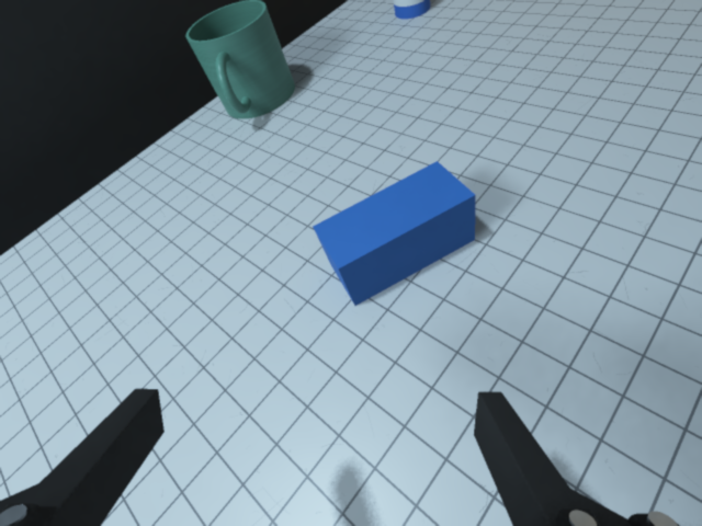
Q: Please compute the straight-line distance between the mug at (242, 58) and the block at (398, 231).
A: 28.6 centimeters
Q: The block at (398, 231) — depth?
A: 23.7 centimeters
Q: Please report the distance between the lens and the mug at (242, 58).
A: 39.9 centimeters
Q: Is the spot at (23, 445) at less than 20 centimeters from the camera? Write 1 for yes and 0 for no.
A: 0
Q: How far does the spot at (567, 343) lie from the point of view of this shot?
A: 21.7 centimeters
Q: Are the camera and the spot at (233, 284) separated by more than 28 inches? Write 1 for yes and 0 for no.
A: 0
